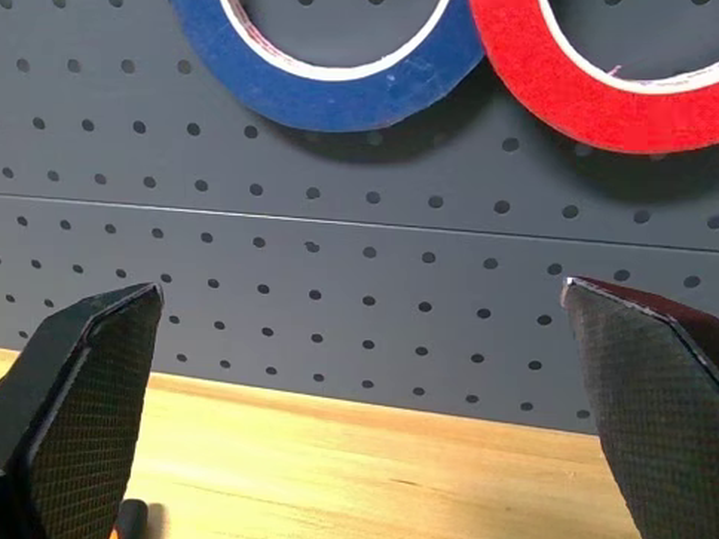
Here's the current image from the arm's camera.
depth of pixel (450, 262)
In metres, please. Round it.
around 0.25 m

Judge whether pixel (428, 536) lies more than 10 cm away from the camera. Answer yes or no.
yes

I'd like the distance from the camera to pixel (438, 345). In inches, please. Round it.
around 11 in

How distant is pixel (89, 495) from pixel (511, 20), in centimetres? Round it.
around 17 cm

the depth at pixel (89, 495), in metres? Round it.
around 0.07 m

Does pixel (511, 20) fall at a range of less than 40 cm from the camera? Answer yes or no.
yes

